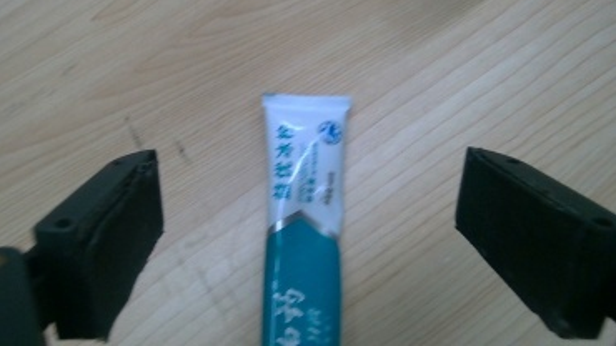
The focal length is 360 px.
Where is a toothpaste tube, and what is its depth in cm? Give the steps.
Pixel: (307, 118)
Edges: (269, 220), (342, 220)
Size in pixels = 342 - 269 = 73 px
Actual size ~ 3.5 cm
Depth = focal length * actual size / size in pixels = 360 * 3.5 / 73 = 17.3 cm
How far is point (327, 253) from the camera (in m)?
0.163
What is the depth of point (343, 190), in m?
0.183
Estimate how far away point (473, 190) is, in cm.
9.0
